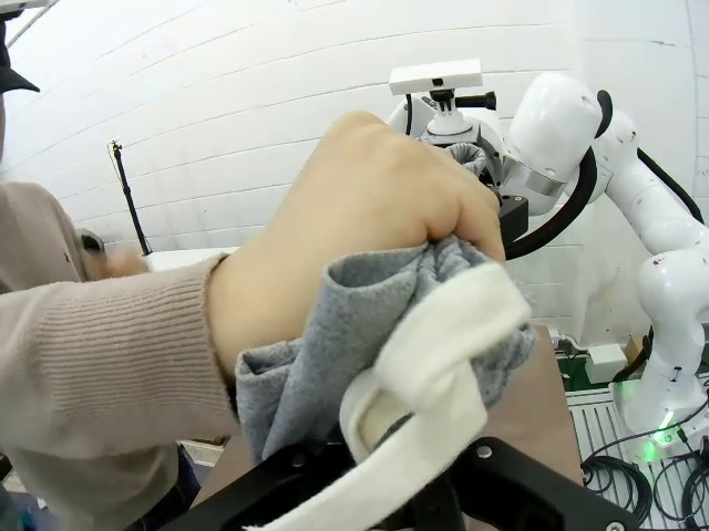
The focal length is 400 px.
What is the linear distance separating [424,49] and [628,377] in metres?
1.313

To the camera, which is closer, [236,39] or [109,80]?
[236,39]

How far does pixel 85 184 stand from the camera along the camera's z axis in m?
2.077

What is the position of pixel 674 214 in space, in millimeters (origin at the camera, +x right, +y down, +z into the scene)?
(506, -90, 481)

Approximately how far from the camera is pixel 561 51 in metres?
1.235

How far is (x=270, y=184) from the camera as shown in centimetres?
177.9

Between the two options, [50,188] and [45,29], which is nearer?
[45,29]

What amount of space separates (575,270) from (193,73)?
1977 mm

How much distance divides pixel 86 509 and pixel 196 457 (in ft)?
4.342

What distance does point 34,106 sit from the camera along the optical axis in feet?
6.251

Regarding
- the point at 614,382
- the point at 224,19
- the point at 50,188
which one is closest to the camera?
the point at 614,382

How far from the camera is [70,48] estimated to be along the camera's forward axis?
5.446 feet

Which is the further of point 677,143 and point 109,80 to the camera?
point 109,80

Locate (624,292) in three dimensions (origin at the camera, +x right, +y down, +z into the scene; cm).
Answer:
(127.6, 10.2, 158.0)

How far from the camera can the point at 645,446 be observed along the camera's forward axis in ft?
1.935

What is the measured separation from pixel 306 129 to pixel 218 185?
538 millimetres

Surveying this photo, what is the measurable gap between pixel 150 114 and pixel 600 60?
82.31 inches

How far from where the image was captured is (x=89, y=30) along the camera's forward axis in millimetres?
1593

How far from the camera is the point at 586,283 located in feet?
5.330

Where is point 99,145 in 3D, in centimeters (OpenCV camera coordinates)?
(-147.1, -72.9, 192.2)

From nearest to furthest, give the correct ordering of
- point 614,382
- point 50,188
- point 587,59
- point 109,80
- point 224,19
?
point 614,382 → point 587,59 → point 224,19 → point 109,80 → point 50,188

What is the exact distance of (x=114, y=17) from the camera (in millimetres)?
1538

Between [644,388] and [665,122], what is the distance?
1.284m
